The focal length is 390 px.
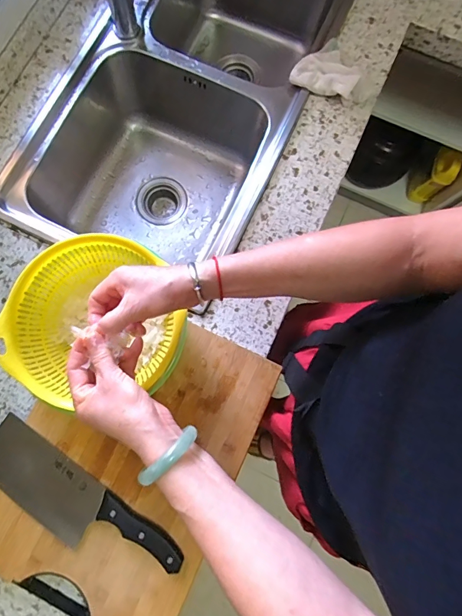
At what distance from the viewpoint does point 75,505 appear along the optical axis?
1.678 feet

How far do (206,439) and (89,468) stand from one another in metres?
0.162

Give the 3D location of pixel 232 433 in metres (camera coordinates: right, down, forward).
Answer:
(0.000, 0.169, 0.546)

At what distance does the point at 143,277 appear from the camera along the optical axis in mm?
384

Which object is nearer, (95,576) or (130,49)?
(95,576)

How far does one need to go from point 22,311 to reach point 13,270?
0.130 meters

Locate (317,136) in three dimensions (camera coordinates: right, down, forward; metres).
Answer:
(0.146, -0.293, 0.645)

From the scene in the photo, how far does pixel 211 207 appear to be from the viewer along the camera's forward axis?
32.52 inches

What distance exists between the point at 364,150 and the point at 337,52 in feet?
2.028

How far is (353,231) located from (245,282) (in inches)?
4.36

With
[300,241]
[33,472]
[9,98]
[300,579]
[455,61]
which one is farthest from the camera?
[455,61]

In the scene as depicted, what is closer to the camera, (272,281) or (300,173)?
(272,281)

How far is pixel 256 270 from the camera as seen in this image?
37.6cm

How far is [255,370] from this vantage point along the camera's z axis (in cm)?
56.0

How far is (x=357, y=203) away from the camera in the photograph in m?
1.455

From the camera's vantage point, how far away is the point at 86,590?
19.94 inches

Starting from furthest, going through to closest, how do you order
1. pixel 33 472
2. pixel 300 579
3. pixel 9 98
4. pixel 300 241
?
pixel 9 98 > pixel 33 472 > pixel 300 241 > pixel 300 579

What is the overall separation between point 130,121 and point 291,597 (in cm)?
81.8

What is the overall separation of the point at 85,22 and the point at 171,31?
272 millimetres

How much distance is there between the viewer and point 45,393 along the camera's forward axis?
45.0cm

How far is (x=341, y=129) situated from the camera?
648mm

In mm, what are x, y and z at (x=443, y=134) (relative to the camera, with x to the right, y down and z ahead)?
(546, -452, 1013)
